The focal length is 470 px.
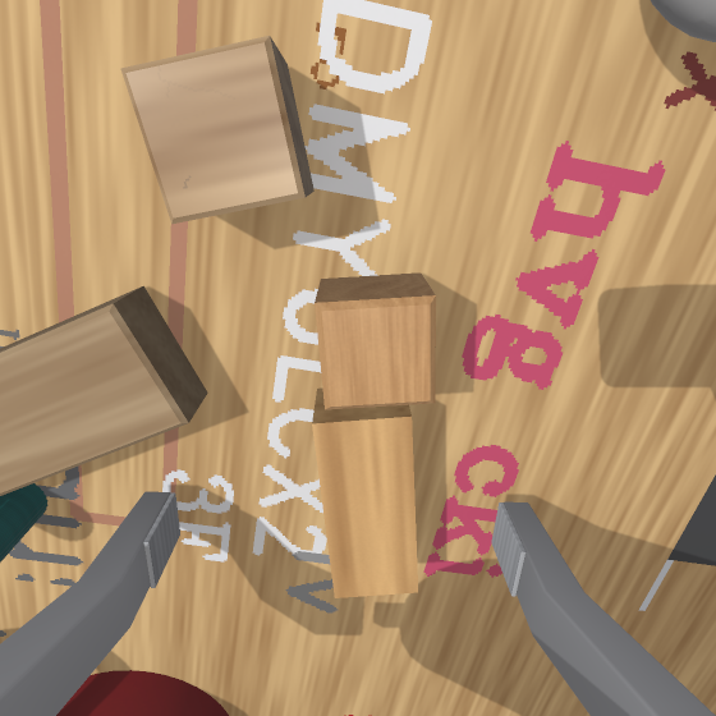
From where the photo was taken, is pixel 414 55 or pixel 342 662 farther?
pixel 342 662

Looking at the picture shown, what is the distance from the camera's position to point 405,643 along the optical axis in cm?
16.1

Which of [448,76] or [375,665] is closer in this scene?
[448,76]

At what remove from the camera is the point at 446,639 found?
16.1 centimetres

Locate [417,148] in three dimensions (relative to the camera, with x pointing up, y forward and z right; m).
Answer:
(0.045, 0.102, 0.013)

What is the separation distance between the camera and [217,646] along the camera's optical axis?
0.525ft

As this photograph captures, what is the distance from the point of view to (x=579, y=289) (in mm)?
114

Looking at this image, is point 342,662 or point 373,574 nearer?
point 373,574

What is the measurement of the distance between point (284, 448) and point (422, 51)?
3.93 inches

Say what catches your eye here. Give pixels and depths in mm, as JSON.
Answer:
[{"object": "block", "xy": [367, 498], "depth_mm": 115}, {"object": "cube", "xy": [376, 340], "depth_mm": 93}]

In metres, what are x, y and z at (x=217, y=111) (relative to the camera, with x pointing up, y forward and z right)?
(0.040, 0.077, -0.023)

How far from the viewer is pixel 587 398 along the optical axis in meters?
0.126

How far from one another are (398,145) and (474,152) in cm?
1.7

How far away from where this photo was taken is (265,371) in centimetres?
12.1

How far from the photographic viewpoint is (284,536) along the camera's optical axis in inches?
5.60

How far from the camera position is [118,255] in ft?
0.359

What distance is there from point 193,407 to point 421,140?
0.263ft

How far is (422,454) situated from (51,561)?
0.119 metres
